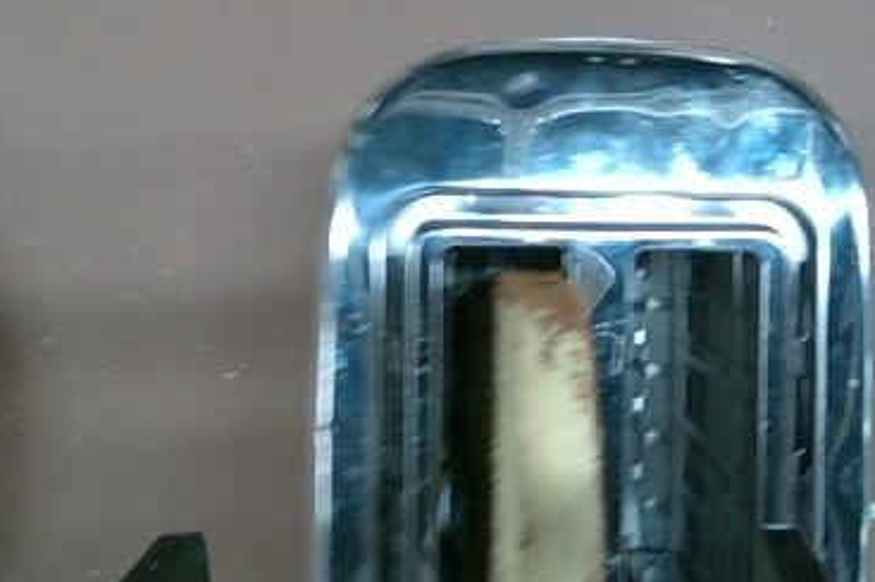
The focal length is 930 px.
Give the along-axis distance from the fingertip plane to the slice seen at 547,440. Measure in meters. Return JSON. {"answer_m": 0.045}
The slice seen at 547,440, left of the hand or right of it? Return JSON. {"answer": "right"}
